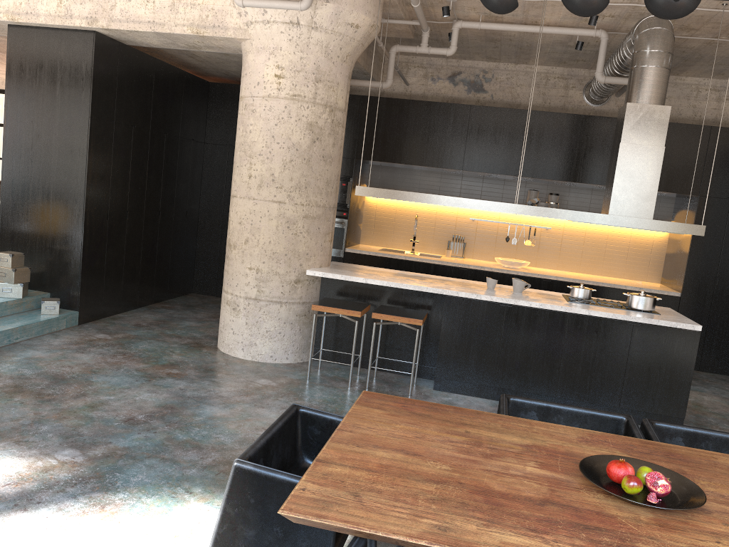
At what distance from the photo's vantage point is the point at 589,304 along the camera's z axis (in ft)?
19.1

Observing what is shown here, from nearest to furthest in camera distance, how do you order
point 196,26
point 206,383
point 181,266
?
point 206,383
point 196,26
point 181,266

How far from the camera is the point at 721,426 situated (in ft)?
19.0

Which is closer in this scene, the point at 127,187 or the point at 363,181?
the point at 127,187

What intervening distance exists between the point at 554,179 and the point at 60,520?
680 centimetres

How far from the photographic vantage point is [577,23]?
22.4ft

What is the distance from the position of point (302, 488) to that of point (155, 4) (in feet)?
17.8

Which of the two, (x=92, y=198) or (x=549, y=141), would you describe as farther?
(x=549, y=141)

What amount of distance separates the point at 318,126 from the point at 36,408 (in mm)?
3347

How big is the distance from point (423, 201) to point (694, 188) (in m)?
3.98

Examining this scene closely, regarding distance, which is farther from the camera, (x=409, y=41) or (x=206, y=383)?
(x=409, y=41)

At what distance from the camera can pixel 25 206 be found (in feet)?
21.8

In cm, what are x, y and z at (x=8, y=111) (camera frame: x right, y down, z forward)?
(-372, -169, 658)

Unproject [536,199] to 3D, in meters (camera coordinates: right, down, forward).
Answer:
(2.41, -1.04, 8.87)

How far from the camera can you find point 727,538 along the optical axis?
2053 millimetres

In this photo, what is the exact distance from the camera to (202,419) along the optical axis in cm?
452

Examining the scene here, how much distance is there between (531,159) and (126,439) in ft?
19.8

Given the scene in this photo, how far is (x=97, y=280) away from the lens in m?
6.92

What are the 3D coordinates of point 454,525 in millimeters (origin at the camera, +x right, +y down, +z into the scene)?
(276, 772, 1936)

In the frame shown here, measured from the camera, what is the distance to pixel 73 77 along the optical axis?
640 cm

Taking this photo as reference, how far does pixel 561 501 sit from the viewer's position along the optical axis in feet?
7.17

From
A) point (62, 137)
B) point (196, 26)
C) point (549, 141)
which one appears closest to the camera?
point (196, 26)

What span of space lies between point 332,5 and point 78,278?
3778mm
